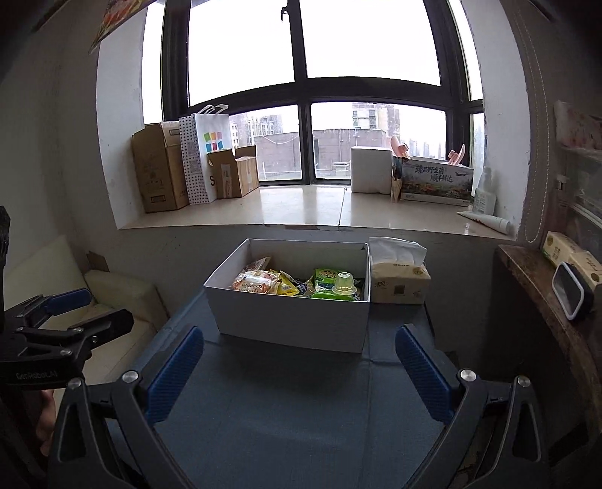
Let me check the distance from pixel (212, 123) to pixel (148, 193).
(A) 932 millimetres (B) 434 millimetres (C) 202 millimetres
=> B
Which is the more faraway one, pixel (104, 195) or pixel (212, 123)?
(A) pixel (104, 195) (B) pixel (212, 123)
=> B
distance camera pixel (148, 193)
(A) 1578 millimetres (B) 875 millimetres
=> B
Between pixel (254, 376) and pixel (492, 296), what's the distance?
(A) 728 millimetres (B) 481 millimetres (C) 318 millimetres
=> A
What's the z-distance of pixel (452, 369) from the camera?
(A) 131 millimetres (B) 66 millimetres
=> B
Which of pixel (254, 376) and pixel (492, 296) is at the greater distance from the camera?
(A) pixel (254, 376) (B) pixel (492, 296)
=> B
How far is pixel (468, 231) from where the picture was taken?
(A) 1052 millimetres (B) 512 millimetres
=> B
